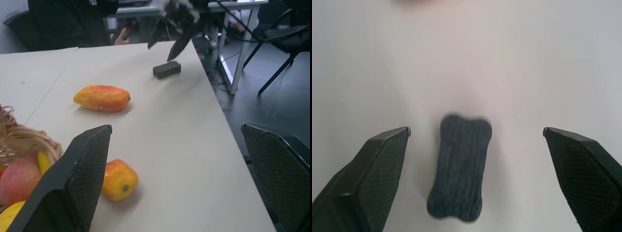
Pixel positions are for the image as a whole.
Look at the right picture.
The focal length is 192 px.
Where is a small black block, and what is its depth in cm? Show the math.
Pixel: (459, 166)
Endpoints: (452, 216), (468, 118)
Size in pixels = √((468 - 452)² + (216 - 118)²) = 99 px
Physical size ≈ 6.5 cm
Distance from the camera = focal length × physical size / size in pixels = 192 × 6.5 / 99 = 12.6 cm
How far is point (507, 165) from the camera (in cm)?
13.9
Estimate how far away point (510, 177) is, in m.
0.14
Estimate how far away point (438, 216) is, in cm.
11.4
